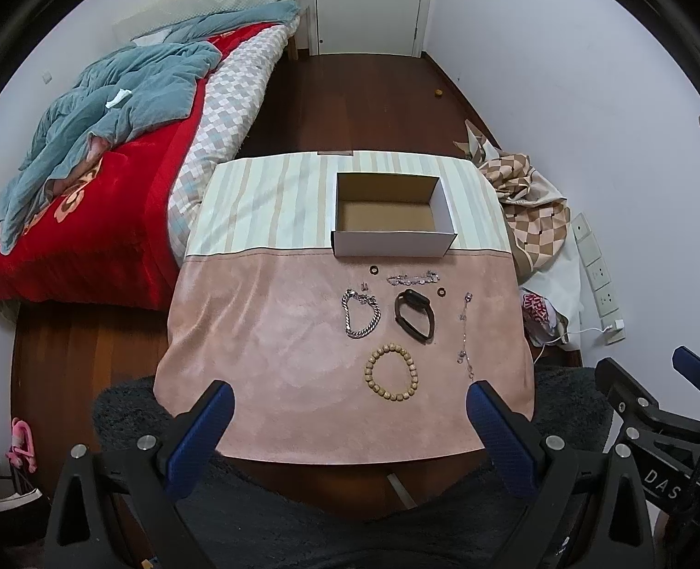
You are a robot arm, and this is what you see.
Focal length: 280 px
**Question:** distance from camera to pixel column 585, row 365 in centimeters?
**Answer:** About 67.4 centimeters.

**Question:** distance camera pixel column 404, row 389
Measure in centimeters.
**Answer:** 35.1 centimeters, roughly.

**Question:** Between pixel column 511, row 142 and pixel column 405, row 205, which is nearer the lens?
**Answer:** That's pixel column 405, row 205.

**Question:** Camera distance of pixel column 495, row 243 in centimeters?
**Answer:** The depth is 44.9 centimeters.

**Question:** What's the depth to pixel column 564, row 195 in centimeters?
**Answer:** Roughly 75.9 centimeters.

